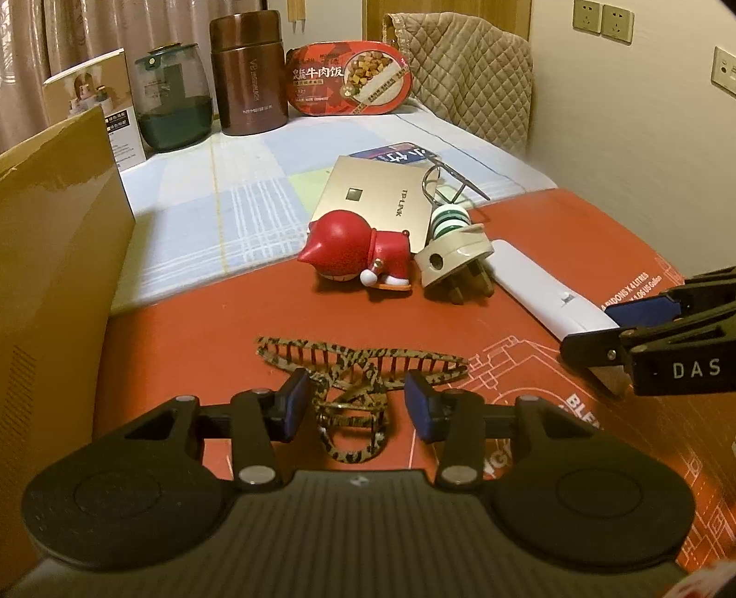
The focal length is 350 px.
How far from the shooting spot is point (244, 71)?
1.293 feet

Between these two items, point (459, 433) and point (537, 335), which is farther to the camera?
point (537, 335)

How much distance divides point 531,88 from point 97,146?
3.027ft

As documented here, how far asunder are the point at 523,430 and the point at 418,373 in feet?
0.211

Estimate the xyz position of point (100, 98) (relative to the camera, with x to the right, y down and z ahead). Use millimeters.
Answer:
(-369, -275, 304)

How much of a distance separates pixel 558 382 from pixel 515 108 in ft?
2.622

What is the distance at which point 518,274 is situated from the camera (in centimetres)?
21.7

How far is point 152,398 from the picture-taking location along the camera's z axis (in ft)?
0.523

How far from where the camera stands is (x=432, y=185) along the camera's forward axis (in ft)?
0.869

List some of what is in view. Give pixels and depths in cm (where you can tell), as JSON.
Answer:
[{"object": "tall cardboard box", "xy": [58, 229]}, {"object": "red figurine", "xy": [354, 253], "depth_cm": 20.6}, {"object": "green-and-white bottle", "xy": [449, 221]}, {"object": "quilted cover", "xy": [475, 77], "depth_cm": 62.8}, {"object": "gold TP-Link box", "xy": [368, 196], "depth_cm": 26.4}, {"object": "beige plug adapter", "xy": [454, 261], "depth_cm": 19.0}]

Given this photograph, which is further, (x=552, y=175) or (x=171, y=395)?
(x=552, y=175)

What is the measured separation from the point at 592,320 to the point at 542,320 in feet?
0.110

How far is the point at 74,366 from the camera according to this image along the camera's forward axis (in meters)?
0.135

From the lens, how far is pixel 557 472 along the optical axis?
0.055m

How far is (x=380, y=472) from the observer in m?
0.062

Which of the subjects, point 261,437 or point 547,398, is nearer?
point 261,437

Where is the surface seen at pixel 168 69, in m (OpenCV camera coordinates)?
(-0.283, -0.326, 0.348)

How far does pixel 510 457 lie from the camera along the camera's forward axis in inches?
5.50
